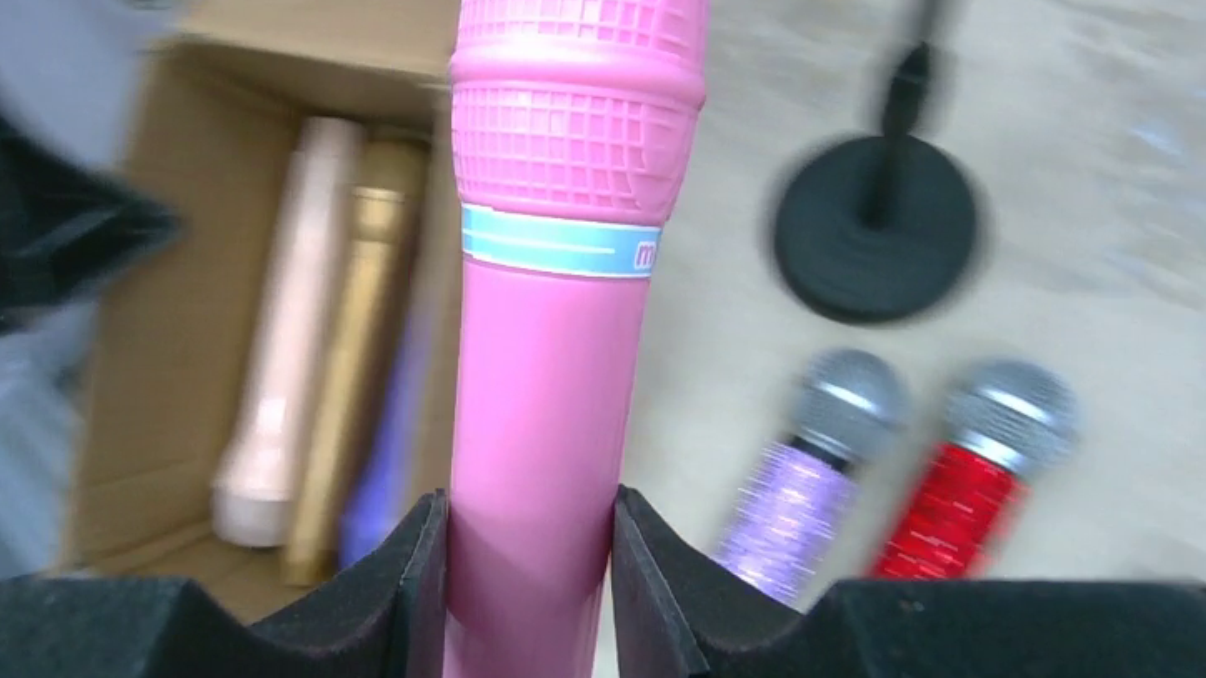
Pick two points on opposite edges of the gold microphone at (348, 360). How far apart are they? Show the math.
Real size ≈ 3.0 cm
Opposite edges: (326, 357), (387, 368)
Size in the image = √((387 − 326)² + (368 − 357)²) = 62 px
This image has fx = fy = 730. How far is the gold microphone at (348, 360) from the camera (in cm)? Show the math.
Depth = focal length × real size / size in the image = 730 × 3.0 / 62 = 35.3 cm
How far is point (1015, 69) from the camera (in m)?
0.395
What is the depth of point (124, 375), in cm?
31.6
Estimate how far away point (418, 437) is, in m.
0.281
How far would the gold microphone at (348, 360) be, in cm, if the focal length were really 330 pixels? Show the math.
Depth = focal length × real size / size in the image = 330 × 3.0 / 62 = 16.0 cm
